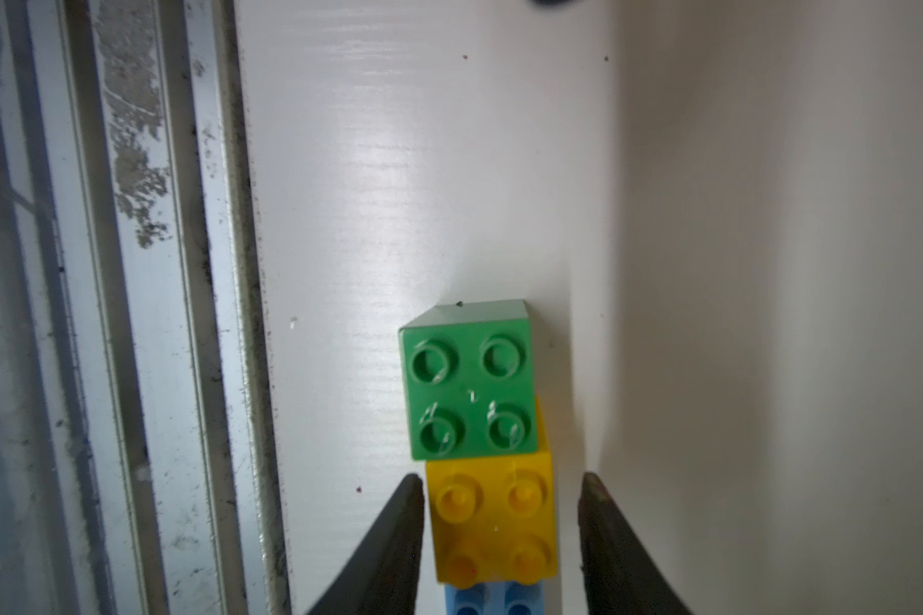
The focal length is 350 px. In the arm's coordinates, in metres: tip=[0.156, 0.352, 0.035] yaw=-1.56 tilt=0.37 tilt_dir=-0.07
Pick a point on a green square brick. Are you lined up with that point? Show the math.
Green square brick: at (466, 357)
Spot straight below the gripper: (500, 499)
Offset right in the picture ≈ -0.009 m
Offset up in the picture ≈ 0.040 m
Picture right, in the arm's axes = (cos(yaw), sin(yaw)) = (cos(-1.56), sin(-1.56)) = (0.011, -1.000)
Picture up, in the arm's axes = (-sin(yaw), cos(yaw)) = (1.000, 0.011)
Move = offset right · picture right + offset up · picture up = -0.009 · (0.011, -1.000) + 0.040 · (1.000, 0.011) = (0.040, 0.009) m
Target = tip + move = (0.156, 0.352) + (0.040, 0.009) = (0.196, 0.361) m
Length of the move = √(0.040² + 0.009²) = 0.041 m
Lined up (within 0.02 m)? 0.041 ≥ 0.02, so no
